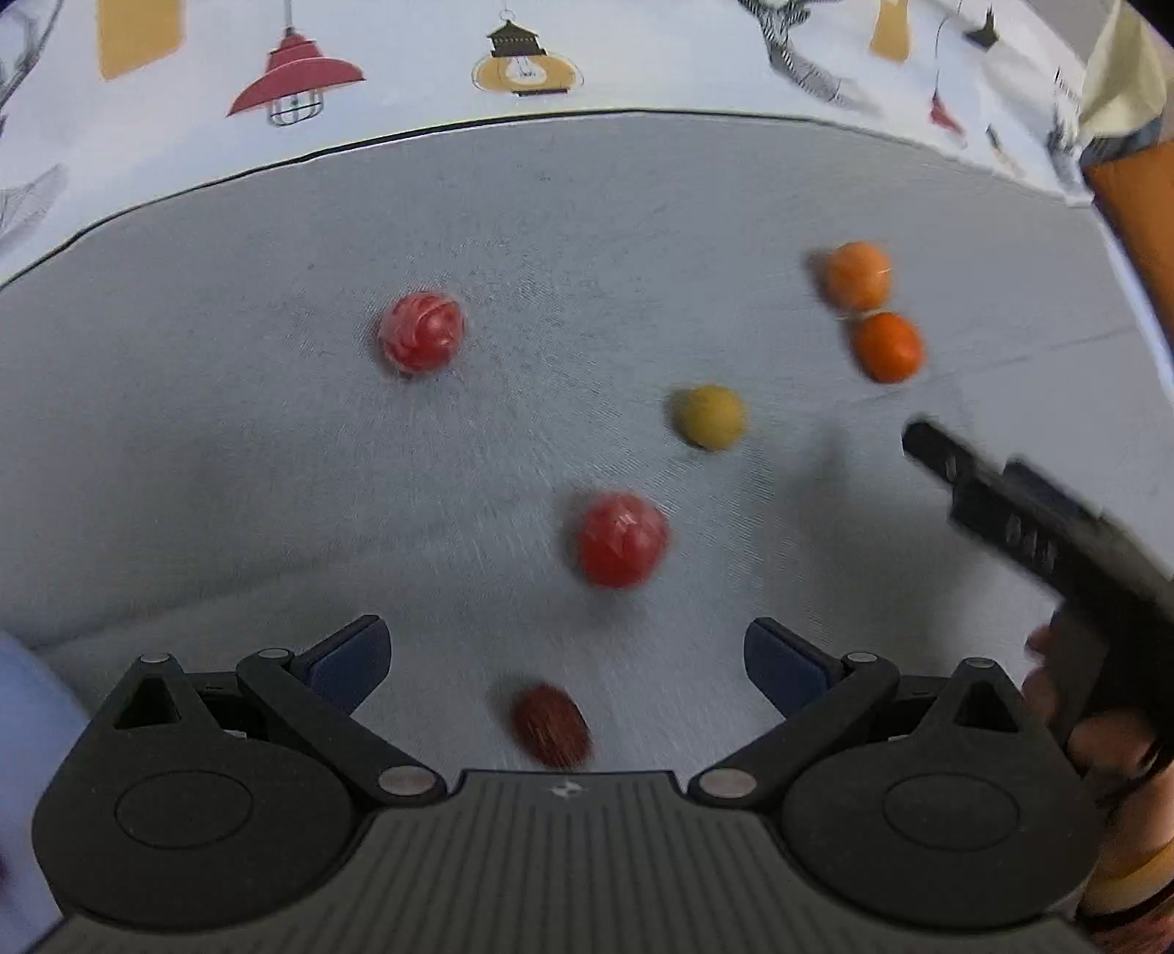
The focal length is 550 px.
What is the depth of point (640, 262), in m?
0.236
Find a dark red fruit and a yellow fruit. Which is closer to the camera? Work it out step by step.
Dark red fruit: pixel (551, 725), depth ≈ 16.5 cm
Yellow fruit: pixel (709, 417), depth ≈ 20.9 cm
Depths: 16.5 < 20.9
Closer to the camera: dark red fruit
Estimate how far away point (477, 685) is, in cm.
17.6
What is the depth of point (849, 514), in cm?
22.4
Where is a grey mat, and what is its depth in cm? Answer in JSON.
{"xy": [221, 456], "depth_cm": 17.6}
